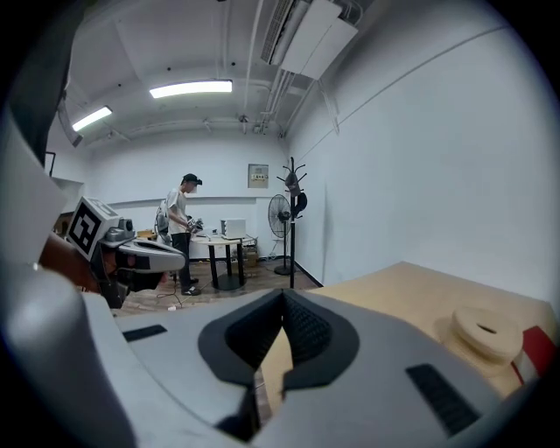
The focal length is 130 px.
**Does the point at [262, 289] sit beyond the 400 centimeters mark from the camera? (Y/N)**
N.

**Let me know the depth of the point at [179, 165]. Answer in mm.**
About 2288 millimeters.

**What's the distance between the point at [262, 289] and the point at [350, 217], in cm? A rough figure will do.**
About 150 centimeters.

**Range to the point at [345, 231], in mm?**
About 1322 millimeters.

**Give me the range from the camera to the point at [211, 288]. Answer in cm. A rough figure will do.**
About 168 centimeters.

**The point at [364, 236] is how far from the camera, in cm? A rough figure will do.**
About 107 centimeters.

